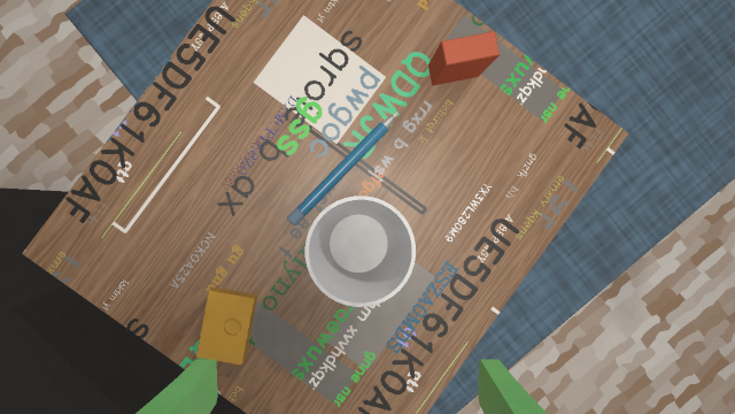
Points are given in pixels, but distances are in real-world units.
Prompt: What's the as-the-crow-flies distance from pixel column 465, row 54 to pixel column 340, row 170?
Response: 148 mm.

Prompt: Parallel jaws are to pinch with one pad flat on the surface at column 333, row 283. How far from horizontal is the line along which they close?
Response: 10 degrees.

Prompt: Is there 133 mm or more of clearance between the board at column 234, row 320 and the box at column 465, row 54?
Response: Yes.

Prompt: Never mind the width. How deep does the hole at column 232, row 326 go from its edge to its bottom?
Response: 3 mm.

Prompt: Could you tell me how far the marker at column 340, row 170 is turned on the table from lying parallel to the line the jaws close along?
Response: 46 degrees.

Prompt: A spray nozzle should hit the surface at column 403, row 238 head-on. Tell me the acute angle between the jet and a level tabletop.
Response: 10 degrees.

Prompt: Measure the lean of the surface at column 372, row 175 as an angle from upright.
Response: 90 degrees.

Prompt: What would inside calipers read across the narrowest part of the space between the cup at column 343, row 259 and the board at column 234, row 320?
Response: 73 mm.

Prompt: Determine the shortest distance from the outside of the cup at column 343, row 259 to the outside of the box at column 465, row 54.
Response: 124 mm.

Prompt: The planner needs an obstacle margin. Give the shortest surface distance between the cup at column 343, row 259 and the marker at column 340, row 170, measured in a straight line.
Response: 22 mm.

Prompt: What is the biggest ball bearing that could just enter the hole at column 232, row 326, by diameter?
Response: 16 mm.

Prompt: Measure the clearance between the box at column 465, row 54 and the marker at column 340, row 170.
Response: 43 mm.

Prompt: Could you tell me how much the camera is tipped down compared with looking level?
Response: 88 degrees.

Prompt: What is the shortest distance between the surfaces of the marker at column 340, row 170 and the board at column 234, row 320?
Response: 75 mm.

